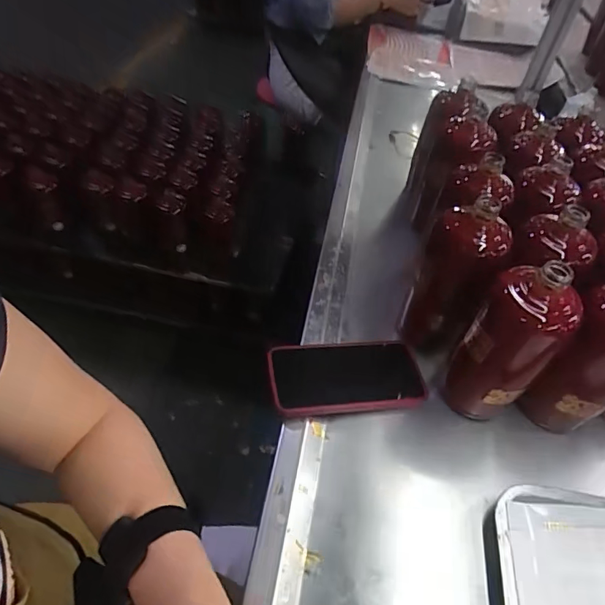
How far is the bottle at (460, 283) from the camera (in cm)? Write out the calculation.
Edges: (500, 202), (401, 335)
True size ≈ 18.5 cm
Size in pixels = √((500 − 401)² + (335 − 202)²) = 166 px
Focal length ≈ 470 px
Depth = focal length × true size / size in pixels = 470 × 18.5 / 166 = 52.4 cm
